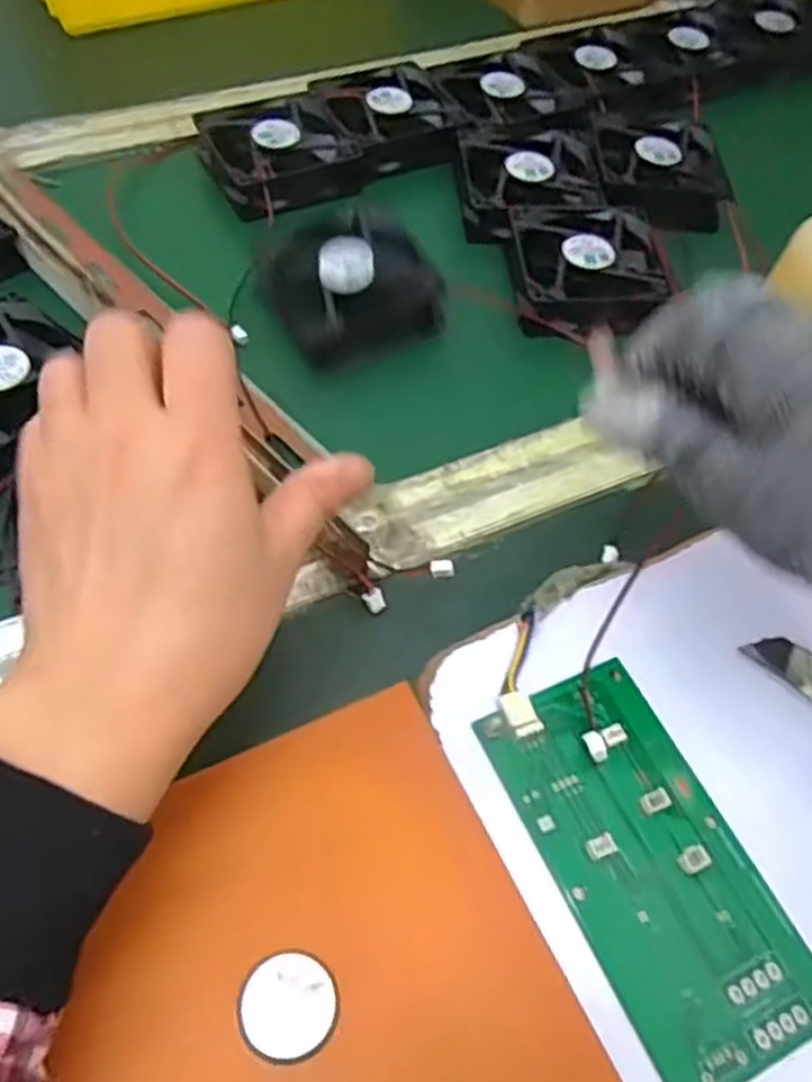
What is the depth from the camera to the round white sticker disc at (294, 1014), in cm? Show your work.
Edges: (287, 951), (287, 1065)
Real size parallel to the image plane ≈ 3.4 cm
Size in the image = 1065 - 951 = 114 px
Focal length ≈ 850 px
Depth = focal length * real size / size in the image = 850 * 3.4 / 114 = 25.4 cm
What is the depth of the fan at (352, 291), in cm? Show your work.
Edges: (268, 311), (428, 257)
Real size parallel to the image plane ≈ 9.0 cm
Size in the image = sqrt((428 - 268)^2 + (311 - 257)^2) = 169 px
Depth = focal length * real size / size in the image = 850 * 9.0 / 169 = 45.3 cm
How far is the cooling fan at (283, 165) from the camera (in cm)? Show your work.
Edges: (208, 174), (355, 142)
Real size parallel to the image plane ≈ 9.2 cm
Size in the image = sqrt((355 - 208)^2 + (174 - 142)^2) = 150 px
Depth = focal length * real size / size in the image = 850 * 9.2 / 150 = 52.1 cm
